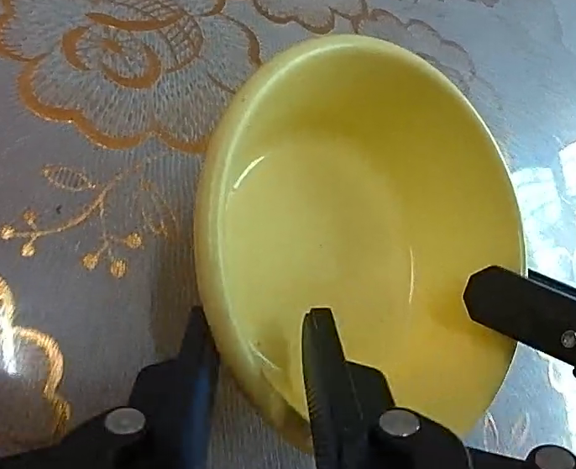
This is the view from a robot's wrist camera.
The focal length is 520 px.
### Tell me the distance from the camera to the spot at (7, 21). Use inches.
about 6.4in

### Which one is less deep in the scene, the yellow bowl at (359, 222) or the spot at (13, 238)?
the spot at (13, 238)

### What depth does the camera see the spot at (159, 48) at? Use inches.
about 7.5in

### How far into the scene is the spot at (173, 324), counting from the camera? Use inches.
about 6.2in

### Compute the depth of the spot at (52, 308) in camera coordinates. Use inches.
about 5.6in

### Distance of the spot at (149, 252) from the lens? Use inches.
about 6.4in

